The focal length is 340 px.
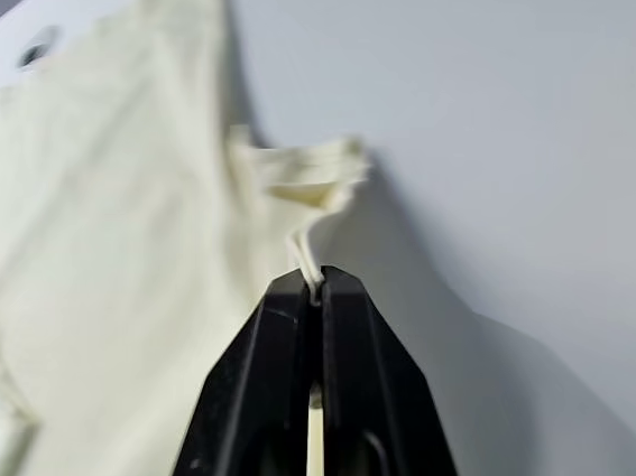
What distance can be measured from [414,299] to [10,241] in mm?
272

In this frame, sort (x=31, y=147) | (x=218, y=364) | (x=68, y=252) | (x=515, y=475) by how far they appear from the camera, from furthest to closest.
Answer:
(x=31, y=147) > (x=68, y=252) > (x=515, y=475) > (x=218, y=364)

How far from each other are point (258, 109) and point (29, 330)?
0.598ft

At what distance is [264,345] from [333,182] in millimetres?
95

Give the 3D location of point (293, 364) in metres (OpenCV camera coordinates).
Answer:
(-0.004, 0.023, 0.061)

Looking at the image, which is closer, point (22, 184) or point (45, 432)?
point (45, 432)

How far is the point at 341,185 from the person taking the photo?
144 mm

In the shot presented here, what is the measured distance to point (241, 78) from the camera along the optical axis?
213 millimetres

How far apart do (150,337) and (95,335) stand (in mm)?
37

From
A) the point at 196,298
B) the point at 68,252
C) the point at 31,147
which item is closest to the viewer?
the point at 196,298

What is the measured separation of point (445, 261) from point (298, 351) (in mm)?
80

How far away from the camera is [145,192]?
0.674 ft

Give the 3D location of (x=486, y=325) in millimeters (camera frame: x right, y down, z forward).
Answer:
(56, 29, 112)

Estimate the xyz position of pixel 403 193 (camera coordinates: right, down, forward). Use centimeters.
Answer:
(3.5, -1.8, 14.1)

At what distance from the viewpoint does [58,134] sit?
0.870 ft

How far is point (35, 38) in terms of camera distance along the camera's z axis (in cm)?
37.5

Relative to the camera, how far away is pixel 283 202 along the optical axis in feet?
0.50

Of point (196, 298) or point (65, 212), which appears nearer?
point (196, 298)

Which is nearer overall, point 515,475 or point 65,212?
point 515,475

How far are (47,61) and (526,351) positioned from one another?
0.44m

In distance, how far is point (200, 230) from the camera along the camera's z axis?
176 millimetres

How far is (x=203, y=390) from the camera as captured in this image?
0.195 ft

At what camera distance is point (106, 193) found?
0.22 metres
